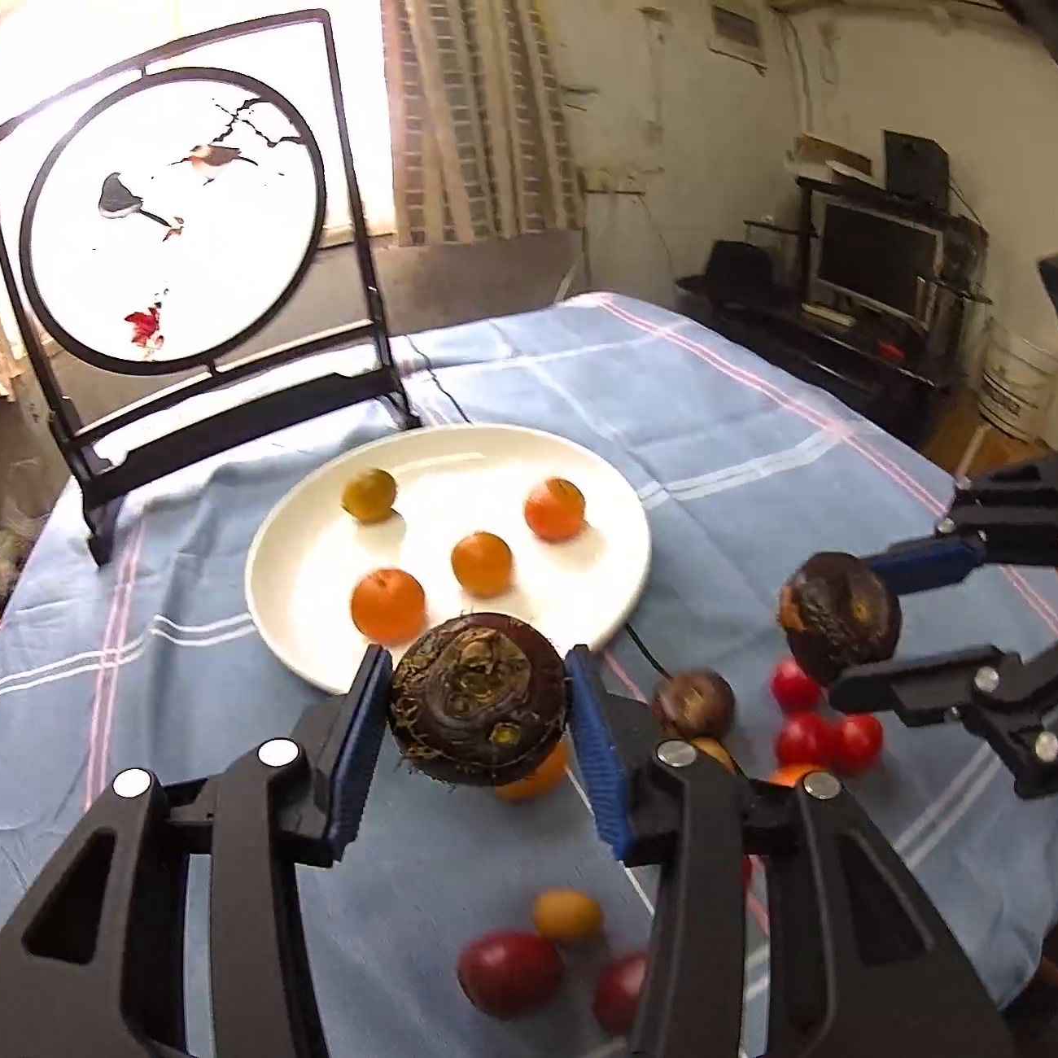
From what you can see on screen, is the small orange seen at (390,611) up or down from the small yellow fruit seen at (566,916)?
Up
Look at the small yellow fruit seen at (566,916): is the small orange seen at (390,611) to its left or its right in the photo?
Left
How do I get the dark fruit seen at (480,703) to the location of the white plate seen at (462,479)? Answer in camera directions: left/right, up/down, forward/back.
Left: 1 cm, up: 8 cm, forward: 29 cm
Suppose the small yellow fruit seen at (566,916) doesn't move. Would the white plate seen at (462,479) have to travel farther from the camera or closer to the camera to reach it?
Closer
